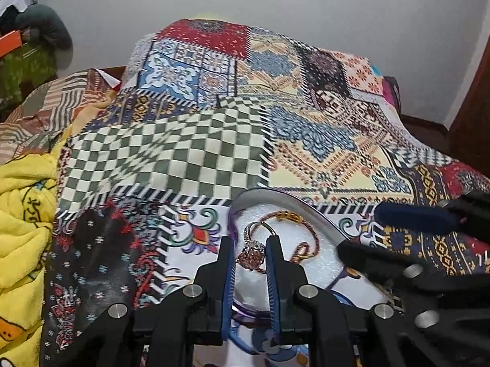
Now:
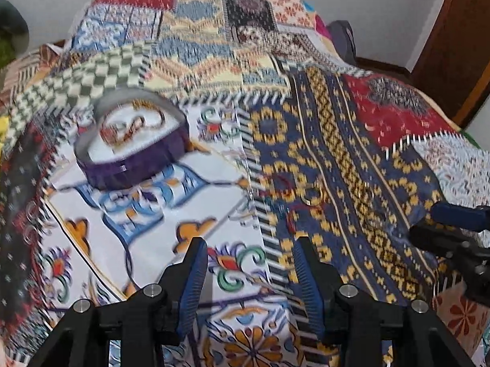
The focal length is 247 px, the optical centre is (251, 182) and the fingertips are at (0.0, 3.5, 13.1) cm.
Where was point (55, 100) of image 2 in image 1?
[150, 178]
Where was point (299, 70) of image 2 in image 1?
[409, 167]
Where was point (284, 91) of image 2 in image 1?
[409, 200]
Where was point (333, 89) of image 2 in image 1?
[439, 192]
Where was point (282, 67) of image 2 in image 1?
[395, 164]
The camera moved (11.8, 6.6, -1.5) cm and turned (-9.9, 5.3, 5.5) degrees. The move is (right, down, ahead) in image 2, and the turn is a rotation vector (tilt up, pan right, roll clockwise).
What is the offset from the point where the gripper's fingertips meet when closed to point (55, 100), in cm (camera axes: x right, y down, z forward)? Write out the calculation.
Match in image 1: (150, 178)
Lens distortion: too large to triangulate
Depth by eye ≈ 20.4 cm
Right of the camera ≈ -22.3 cm
Down from the camera ≈ -9.3 cm
From the fingertips = (right, down, depth) - fingertips = (-22.3, -9.3, 20.4) - (0.0, 3.5, 13.1) = (-22.3, -12.8, 7.3) cm
Would the fingertips close on that exact spot? no
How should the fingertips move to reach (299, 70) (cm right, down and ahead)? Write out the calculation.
Match in image 1: (409, 167)
Lens distortion: too large to triangulate
Depth by eye ≈ 30.0 cm
Right of the camera ≈ 6.3 cm
Down from the camera ≈ -14.8 cm
From the fingertips = (right, down, depth) - fingertips = (6.3, -14.8, 30.0) - (0.0, 3.5, 13.1) = (6.3, -18.3, 16.9) cm
Would the fingertips close on that exact spot? no
